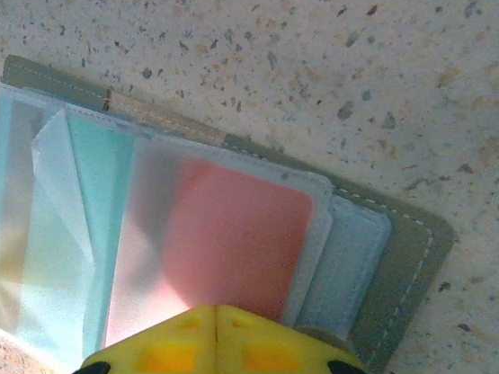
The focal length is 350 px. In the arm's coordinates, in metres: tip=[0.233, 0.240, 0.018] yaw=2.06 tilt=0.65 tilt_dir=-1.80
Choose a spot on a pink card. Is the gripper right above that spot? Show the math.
Pink card: at (238, 230)
Spot straight below the gripper: (235, 311)
Gap right in the image ≈ 0.006 m
Gap up in the image ≈ 0.025 m
Image right, in the arm's axes = (cos(yaw), sin(yaw)) = (cos(2.06), sin(2.06)) = (-0.470, 0.883)
Image up, in the arm's axes = (-sin(yaw), cos(yaw)) = (-0.883, -0.470)
Move = gap right · image right + gap up · image up = 0.006 · (-0.470, 0.883) + 0.025 · (-0.883, -0.470) = (-0.025, -0.006) m
Goal = tip + move = (0.233, 0.240) + (-0.025, -0.006) = (0.208, 0.234) m
Distance to move = √((-0.025)² + (-0.006)²) = 0.026 m
Lined up (within 0.02 m)? 0.026 ≥ 0.02, so no
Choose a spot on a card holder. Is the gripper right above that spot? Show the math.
Card holder: at (414, 262)
Spot straight below the gripper: (235, 311)
Gap right in the image ≈ 0.045 m
Gap up in the image ≈ 0.020 m
Image right, in the arm's axes = (cos(yaw), sin(yaw)) = (cos(2.06), sin(2.06)) = (-0.470, 0.883)
Image up, in the arm's axes = (-sin(yaw), cos(yaw)) = (-0.883, -0.470)
Move = gap right · image right + gap up · image up = 0.045 · (-0.470, 0.883) + 0.020 · (-0.883, -0.470) = (-0.039, 0.030) m
Goal = tip + move = (0.233, 0.240) + (-0.039, 0.030) = (0.194, 0.270) m
Distance to move = √((-0.039)² + 0.030²) = 0.049 m
Lined up (within 0.02 m)? 0.049 ≥ 0.02, so no
